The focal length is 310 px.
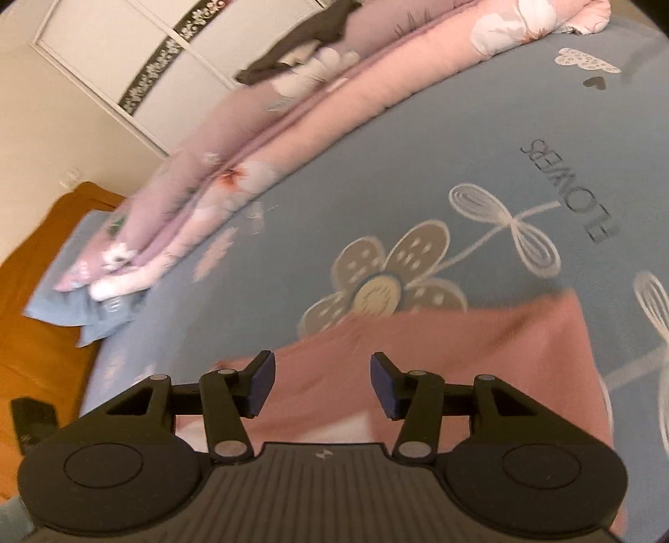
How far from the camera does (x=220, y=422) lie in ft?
0.223

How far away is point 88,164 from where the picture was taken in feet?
4.582

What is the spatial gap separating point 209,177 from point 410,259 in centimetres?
51.6

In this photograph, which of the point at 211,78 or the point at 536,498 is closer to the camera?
the point at 536,498

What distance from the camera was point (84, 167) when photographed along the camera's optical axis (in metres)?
1.366

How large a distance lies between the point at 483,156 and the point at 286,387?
31.8 cm

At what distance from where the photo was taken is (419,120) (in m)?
0.402

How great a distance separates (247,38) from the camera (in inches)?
56.08

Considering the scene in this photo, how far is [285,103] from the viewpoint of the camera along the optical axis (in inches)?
19.56

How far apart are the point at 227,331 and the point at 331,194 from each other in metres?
0.250

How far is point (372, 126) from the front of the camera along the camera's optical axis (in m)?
0.485

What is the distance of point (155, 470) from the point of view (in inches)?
1.83

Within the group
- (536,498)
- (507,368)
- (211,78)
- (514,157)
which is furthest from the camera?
(211,78)

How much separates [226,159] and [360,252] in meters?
0.417

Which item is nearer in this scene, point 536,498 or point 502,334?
point 536,498

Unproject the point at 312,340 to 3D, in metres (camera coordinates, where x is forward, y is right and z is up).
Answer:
(0.307, -0.008, -0.053)

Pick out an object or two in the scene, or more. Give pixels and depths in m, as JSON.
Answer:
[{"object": "blue pillow", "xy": [71, 309], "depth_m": 0.890}, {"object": "dark garment", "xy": [315, 29], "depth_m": 0.391}, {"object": "bed", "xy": [362, 181], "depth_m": 0.409}]

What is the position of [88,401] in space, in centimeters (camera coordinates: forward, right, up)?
(85.4, -86.0, -42.2)
